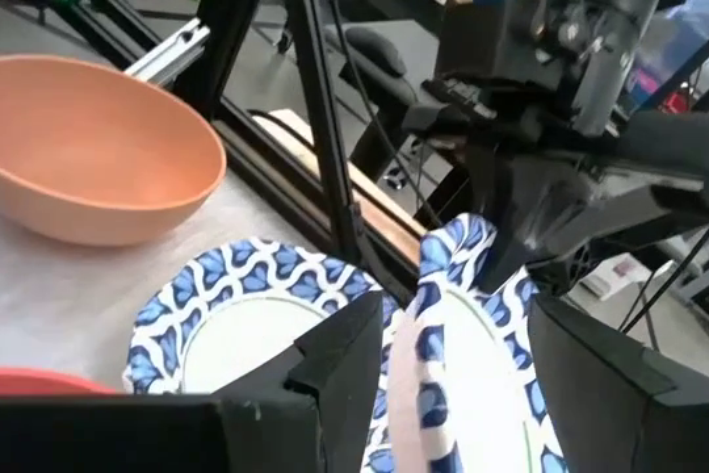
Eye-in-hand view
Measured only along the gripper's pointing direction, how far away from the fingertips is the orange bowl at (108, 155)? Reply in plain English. Close to 233 millimeters.
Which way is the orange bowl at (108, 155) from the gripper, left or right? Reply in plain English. That's left.
